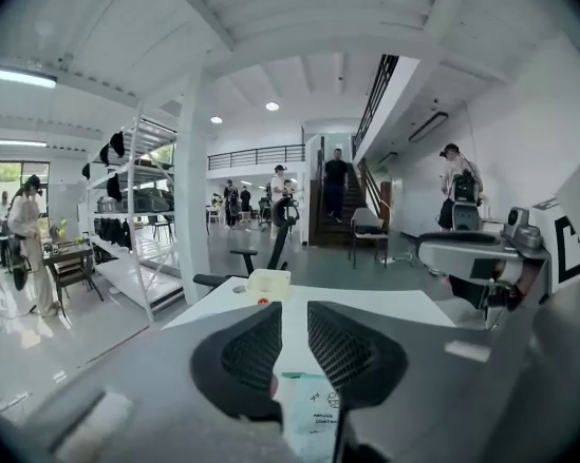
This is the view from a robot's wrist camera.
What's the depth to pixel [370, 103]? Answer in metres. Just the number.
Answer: 2.77
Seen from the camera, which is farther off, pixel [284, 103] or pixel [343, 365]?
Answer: pixel [284, 103]
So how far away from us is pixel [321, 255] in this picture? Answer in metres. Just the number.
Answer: 2.56
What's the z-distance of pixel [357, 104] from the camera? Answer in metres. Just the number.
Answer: 3.02
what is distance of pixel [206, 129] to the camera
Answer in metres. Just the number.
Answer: 1.36
